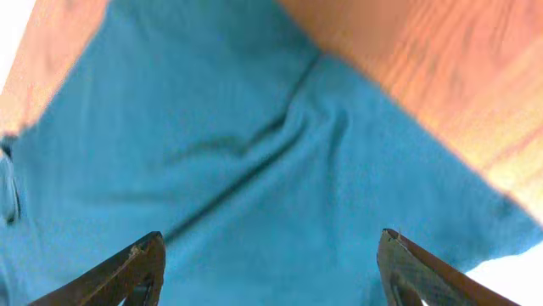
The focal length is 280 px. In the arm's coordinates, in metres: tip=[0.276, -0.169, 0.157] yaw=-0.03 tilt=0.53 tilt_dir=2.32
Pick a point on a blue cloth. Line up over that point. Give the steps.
Blue cloth: at (215, 138)
Spot straight below the gripper: (340, 179)
Gap right in the picture ~ -0.131 m
Gap up in the picture ~ 0.035 m
Picture right, in the arm's axes = (cos(yaw), sin(yaw)) = (cos(-0.03), sin(-0.03)) = (1.000, -0.030)
Picture up, in the arm's axes = (-sin(yaw), cos(yaw)) = (0.030, 1.000)
Move = gap right * picture right + gap up * picture up = -0.131 * (1.000, -0.030) + 0.035 * (0.030, 1.000) = (-0.130, 0.039) m
Goal = tip + move = (0.276, -0.169) + (-0.130, 0.039) = (0.146, -0.130) m
Length of the move = sqrt((-0.130)**2 + 0.039**2) = 0.136 m
Lined up before the move (within 0.02 m)? 0.136 >= 0.02, so no
